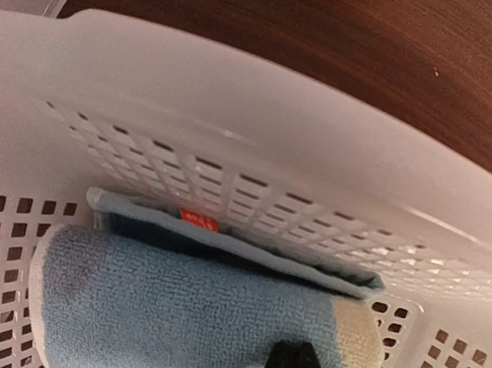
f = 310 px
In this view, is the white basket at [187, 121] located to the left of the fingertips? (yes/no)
Yes.

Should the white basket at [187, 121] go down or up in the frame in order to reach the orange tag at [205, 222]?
Down.

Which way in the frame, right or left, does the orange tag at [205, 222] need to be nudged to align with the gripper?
Right.

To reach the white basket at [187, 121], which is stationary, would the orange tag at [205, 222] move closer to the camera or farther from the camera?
Closer.

